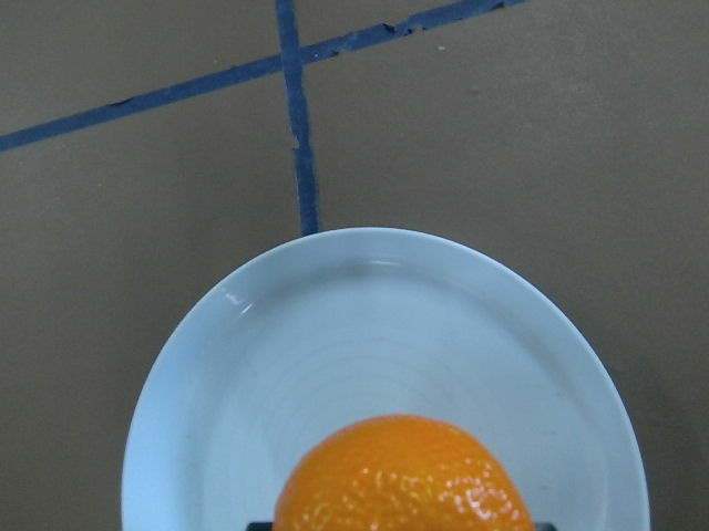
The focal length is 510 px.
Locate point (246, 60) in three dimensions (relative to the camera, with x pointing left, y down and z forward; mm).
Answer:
(55, -102, 257)

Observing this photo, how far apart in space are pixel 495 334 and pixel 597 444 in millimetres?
50

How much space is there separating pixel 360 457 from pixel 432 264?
0.264 ft

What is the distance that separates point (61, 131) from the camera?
277 mm

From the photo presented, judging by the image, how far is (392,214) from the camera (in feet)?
0.725

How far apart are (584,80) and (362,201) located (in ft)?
0.345

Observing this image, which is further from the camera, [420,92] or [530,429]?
[420,92]

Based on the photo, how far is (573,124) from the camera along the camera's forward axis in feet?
0.690

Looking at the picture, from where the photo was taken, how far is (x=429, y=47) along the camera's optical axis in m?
0.234

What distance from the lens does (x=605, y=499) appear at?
17.1 cm

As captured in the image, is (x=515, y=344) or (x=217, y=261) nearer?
(x=515, y=344)

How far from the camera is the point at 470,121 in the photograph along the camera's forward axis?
0.727ft

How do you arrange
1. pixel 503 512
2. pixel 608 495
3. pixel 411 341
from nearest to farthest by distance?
pixel 503 512, pixel 608 495, pixel 411 341

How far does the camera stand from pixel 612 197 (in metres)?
0.200

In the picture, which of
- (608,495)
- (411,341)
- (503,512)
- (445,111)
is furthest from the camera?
(445,111)

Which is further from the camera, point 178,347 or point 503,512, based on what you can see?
point 178,347

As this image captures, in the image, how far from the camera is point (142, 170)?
0.848 feet

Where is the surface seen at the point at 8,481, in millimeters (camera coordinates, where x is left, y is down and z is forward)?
(163, 103, 239)

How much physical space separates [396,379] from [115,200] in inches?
6.59

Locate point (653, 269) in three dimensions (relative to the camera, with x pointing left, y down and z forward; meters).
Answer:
(-0.111, 0.002, 0.191)

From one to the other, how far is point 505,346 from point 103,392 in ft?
0.594

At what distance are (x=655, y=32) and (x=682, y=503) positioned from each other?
181 millimetres

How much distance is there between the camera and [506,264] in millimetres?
204
